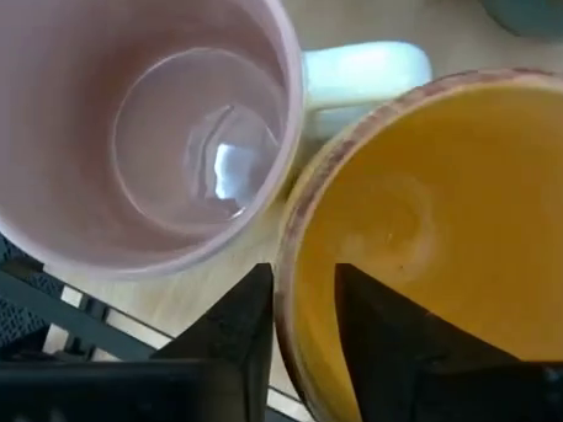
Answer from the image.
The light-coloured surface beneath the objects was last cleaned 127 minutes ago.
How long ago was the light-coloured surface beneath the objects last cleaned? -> 127 minutes ago
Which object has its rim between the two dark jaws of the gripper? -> The rim of the orange vessel is between the two jaws.
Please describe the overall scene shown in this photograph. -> The photograph looks down on a pale pink mug with a light-coloured handle and an orange vessel with a brownish rim, set close together on a light surface. The dark jaws of a gripper reach in from the bottom, on either side of the orange vessel's rim. Part of a teal object is visible at the top right, and dark textured material is visible at the lower left.
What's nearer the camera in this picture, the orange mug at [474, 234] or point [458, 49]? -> The orange mug at [474, 234].
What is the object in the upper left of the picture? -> A pale pink mug
